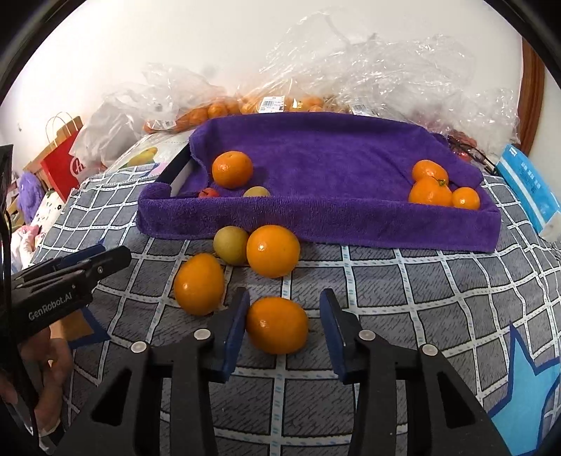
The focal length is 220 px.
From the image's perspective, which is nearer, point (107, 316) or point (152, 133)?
point (107, 316)

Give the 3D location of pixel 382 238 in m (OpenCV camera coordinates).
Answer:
(0.072, -0.001, 0.148)

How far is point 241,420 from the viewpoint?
80 millimetres

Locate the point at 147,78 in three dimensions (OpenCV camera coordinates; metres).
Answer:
(-0.235, -0.276, 0.234)

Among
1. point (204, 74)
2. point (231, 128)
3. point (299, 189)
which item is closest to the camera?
point (299, 189)

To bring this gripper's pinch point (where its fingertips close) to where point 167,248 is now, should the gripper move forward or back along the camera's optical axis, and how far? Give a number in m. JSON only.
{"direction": "forward", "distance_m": 0.034}

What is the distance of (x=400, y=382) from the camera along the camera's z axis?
0.09 metres

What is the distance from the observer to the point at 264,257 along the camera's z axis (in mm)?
129

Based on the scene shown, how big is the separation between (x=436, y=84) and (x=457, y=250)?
26.4 centimetres

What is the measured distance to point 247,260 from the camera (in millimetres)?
135

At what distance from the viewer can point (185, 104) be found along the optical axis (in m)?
0.31

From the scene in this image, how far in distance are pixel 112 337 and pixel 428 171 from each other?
0.30 metres

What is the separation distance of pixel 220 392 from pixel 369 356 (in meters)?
0.08

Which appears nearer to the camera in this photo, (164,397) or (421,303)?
(164,397)

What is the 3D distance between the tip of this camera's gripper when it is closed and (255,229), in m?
0.05

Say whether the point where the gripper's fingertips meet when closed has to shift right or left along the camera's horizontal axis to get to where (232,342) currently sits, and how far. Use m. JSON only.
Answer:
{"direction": "left", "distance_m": 0.022}

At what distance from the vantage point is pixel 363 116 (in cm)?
26.4

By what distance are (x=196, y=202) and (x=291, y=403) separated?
0.14m

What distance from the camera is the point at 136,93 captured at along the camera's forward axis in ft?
0.77

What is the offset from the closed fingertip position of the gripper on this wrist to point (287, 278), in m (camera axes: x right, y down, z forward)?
(0.001, -0.010, 0.013)

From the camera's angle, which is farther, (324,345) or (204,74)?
(204,74)

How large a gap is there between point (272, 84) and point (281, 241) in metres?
0.36

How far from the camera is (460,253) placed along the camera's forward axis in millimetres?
142

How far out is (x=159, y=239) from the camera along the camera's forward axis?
17.1 cm

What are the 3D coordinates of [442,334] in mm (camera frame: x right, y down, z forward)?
(101, 61, 101)

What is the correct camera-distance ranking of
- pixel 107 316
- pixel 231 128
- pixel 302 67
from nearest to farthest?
pixel 107 316, pixel 231 128, pixel 302 67

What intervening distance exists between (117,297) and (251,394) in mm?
127
